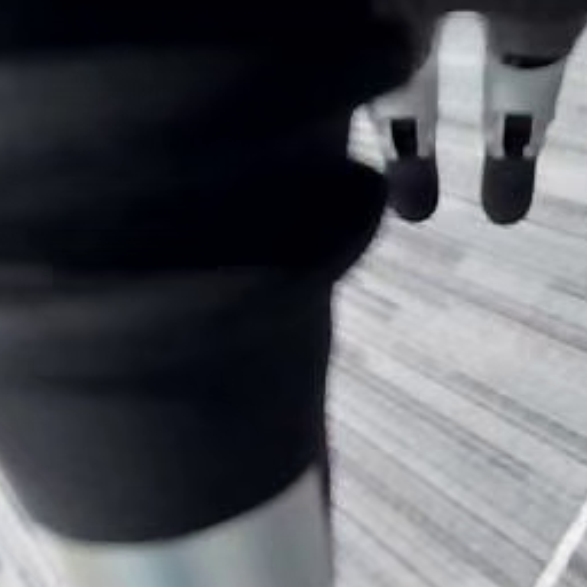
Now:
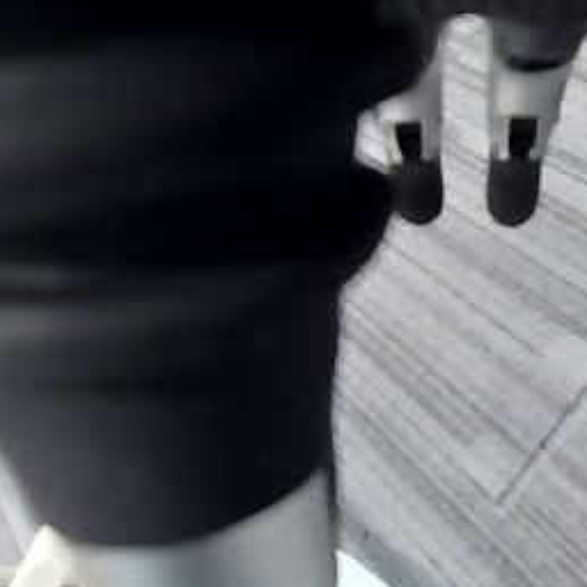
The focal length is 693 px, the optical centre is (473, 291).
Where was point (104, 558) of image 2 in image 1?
on the gripper
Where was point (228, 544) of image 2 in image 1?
on the gripper
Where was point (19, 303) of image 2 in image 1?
on the gripper
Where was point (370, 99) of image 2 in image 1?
on the gripper
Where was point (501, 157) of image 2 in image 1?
on the gripper
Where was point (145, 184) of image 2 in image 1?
on the gripper
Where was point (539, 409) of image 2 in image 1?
out of view
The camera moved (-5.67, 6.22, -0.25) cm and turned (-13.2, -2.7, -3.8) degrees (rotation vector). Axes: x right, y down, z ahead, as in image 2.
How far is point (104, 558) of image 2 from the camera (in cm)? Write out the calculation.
In image 1: it moves with the camera, so can't triangulate
Depth ≈ 6.1 cm
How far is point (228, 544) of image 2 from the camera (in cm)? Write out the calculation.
In image 1: it moves with the camera, so can't triangulate
Depth ≈ 6.3 cm
